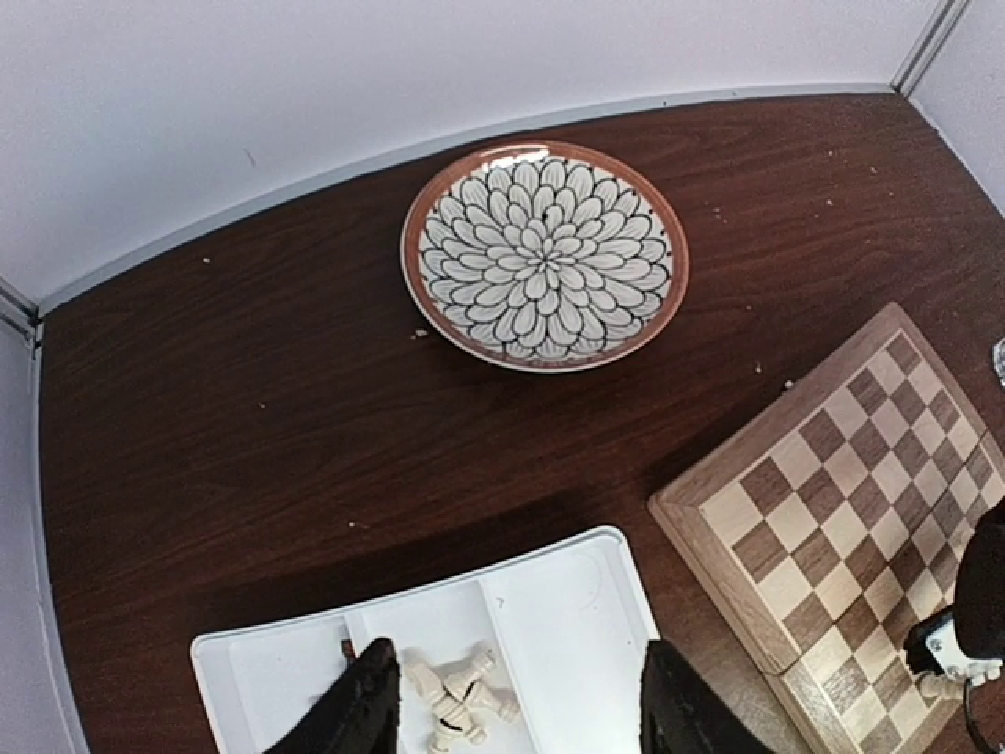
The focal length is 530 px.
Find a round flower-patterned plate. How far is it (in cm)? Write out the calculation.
Position in the image: (545, 252)
Edge pixels: (402, 256), (687, 256)
Span in the image = 687 - 402 = 285 px
Real span ≈ 20.3 cm
Depth = focal length * real span / span in the image = 530 * 20.3 / 285 = 37.8 cm
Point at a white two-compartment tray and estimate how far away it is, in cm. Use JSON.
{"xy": [562, 619], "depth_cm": 30.1}
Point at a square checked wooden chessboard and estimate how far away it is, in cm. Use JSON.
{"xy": [822, 527], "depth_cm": 30.2}
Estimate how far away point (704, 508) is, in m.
0.31
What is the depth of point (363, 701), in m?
0.07
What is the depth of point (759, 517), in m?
0.30
